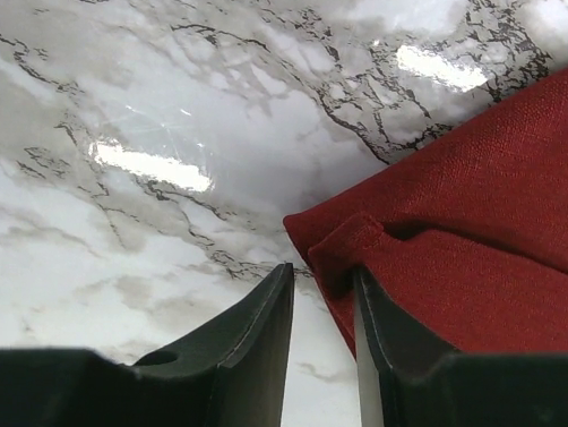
[request] Estimate the distance between the fingertips and the dark red napkin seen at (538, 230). Give it in inches. Just the number.
[reply] 3.9
